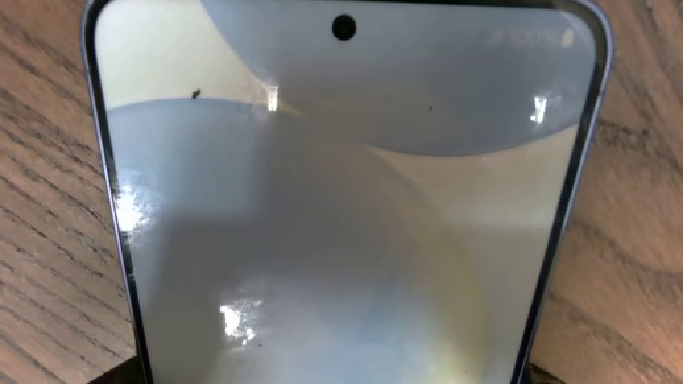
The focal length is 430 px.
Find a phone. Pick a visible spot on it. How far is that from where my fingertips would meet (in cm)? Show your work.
Where the fingertips would meet: at (330, 380), depth ≈ 9.5 cm
Phone: at (343, 129), depth ≈ 6.5 cm
Forward = object depth - fingertip depth = 6.5 - 9.5 = -3.0 cm
Right of the fingertips ≈ 0.2 cm
Down from the fingertips ≈ -4.9 cm
Straight-line distance = √(forward² + right² + down²) = √((-3.0)² + 0.2² + (-4.9)²) = 5.7 cm
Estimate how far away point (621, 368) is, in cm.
9.3
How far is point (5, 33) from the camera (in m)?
0.068
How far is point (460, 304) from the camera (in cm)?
7.6
